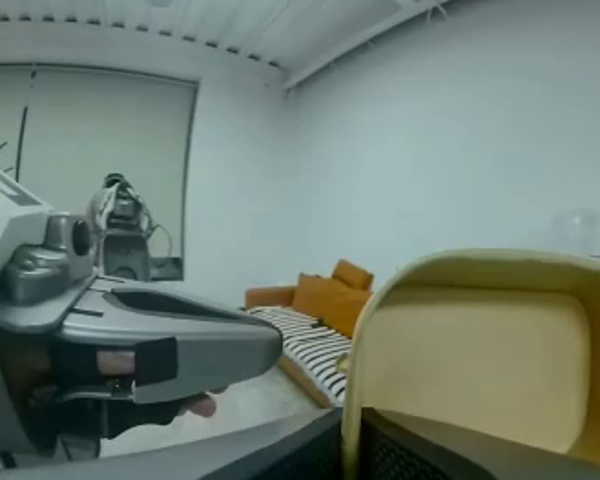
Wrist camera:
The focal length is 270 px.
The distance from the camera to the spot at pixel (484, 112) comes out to 4 feet.
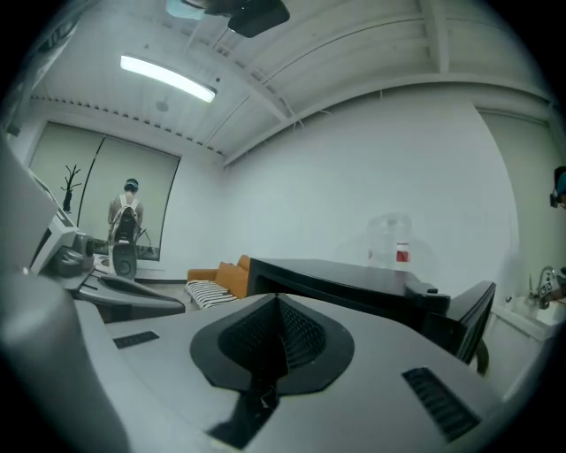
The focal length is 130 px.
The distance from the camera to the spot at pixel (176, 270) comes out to 7 feet.
